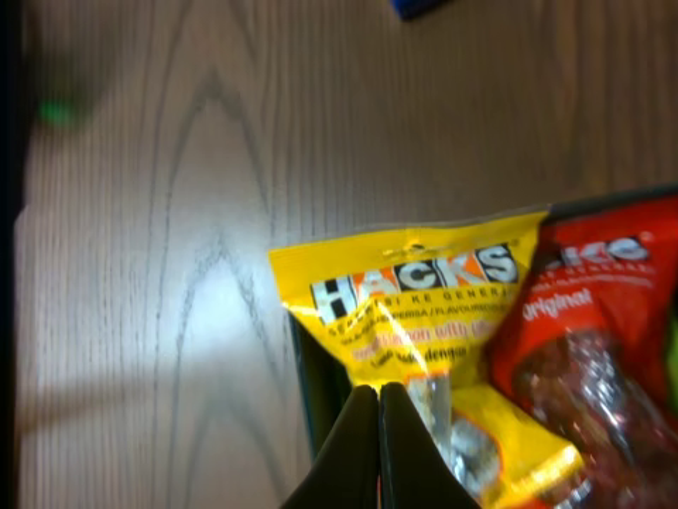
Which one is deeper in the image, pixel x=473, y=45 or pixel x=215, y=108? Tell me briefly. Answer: Probably pixel x=215, y=108.
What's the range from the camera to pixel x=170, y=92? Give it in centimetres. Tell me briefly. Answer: 32.9 centimeters, roughly.
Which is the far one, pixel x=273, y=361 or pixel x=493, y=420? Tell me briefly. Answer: Pixel x=273, y=361, by depth.
